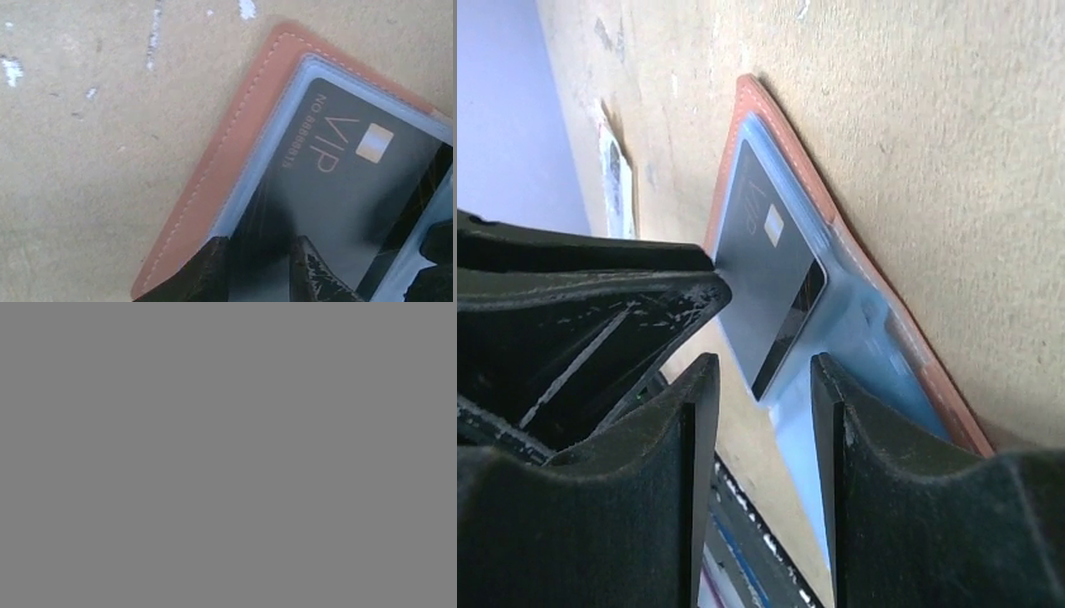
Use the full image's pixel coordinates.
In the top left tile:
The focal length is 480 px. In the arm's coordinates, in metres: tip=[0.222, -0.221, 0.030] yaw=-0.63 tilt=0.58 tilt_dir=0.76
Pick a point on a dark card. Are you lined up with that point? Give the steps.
Dark card: at (360, 174)
Going straight down, the gripper lands at: (257, 234)
Gap right in the picture ~ 0.033 m
Gap up in the picture ~ 0.019 m
Picture right, in the arm's axes = (cos(yaw), sin(yaw)) = (cos(-0.63), sin(-0.63)) = (0.808, -0.589)
Picture up, in the arm's axes = (-sin(yaw), cos(yaw)) = (0.589, 0.808)
Move = gap right * picture right + gap up * picture up = 0.033 * (0.808, -0.589) + 0.019 * (0.589, 0.808) = (0.038, -0.004) m
Goal = tip + move = (0.222, -0.221) + (0.038, -0.004) = (0.260, -0.225) m
Distance to move = sqrt(0.038**2 + (-0.004)**2) = 0.038 m
Lined up (within 0.02 m)? 0.038 >= 0.02, so no
